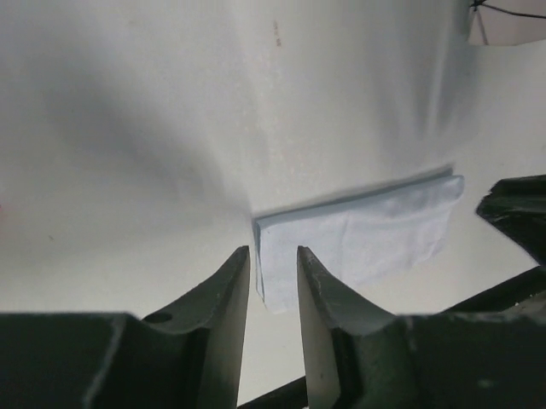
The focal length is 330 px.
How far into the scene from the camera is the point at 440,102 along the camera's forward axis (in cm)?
18.5

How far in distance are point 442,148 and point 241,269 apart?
0.154 m

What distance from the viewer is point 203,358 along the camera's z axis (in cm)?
5.7

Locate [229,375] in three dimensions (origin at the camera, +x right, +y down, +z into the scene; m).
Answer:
(-0.012, 0.043, 0.084)

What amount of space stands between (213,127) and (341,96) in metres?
0.064

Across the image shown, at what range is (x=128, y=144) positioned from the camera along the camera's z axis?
0.136 m

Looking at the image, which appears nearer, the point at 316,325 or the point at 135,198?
the point at 316,325

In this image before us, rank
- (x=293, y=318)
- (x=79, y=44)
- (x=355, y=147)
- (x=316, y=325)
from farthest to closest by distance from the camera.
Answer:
(x=293, y=318) → (x=355, y=147) → (x=79, y=44) → (x=316, y=325)

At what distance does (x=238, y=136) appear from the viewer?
0.152m

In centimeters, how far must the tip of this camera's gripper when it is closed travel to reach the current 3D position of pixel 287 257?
4.7

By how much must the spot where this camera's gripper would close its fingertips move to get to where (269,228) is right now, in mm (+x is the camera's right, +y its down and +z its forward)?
(-2, -6, 31)

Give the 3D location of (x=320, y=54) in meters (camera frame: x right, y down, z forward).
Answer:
(0.020, -0.068, 0.148)

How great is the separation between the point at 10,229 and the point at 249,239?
0.104m

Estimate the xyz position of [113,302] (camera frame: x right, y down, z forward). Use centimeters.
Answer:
(-8.2, 4.8, 16.6)

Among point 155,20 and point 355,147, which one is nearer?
point 155,20

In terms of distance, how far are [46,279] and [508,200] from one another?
223mm

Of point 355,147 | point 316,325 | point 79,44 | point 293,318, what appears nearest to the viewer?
point 316,325

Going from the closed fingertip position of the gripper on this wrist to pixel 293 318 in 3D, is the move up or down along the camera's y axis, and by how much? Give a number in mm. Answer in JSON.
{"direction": "down", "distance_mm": 56}

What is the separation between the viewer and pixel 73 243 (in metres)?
0.146

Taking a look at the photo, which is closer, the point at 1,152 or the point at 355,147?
the point at 1,152

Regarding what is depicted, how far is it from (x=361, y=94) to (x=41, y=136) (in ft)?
0.458

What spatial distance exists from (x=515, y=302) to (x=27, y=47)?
42.7 cm

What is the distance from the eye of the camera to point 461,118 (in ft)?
0.644

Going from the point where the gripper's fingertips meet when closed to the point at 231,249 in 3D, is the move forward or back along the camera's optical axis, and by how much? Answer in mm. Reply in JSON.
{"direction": "forward", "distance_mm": 29}

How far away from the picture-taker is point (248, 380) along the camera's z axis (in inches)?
9.24

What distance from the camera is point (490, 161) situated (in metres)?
0.224

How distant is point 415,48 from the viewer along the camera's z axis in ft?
0.539
